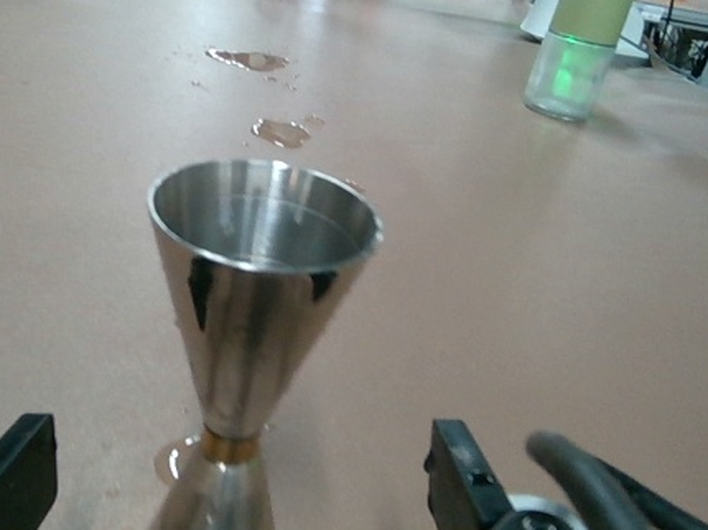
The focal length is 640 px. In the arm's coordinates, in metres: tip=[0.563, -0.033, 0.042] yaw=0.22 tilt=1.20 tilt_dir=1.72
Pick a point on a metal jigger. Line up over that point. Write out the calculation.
Metal jigger: at (265, 242)
Going straight down, the gripper lands at: (243, 451)
Offset right in the picture ~ -0.002 m
Offset up in the picture ~ 0.012 m
Picture right, in the arm's axes = (cos(yaw), sin(yaw)) = (cos(0.22), sin(0.22)) = (0.976, 0.218)
Picture up, in the arm's axes = (-sin(yaw), cos(yaw)) = (-0.218, 0.976)
Move = offset right * picture right + offset up * picture up = -0.002 * (0.976, 0.218) + 0.012 * (-0.218, 0.976) = (-0.005, 0.011) m
Goal = tip + move = (0.563, -0.033) + (-0.005, 0.011) = (0.558, -0.022) m
Distance to move = sqrt((-0.005)**2 + 0.011**2) = 0.012 m
Lined up before the move (within 0.02 m)? 0.012 < 0.02, so yes
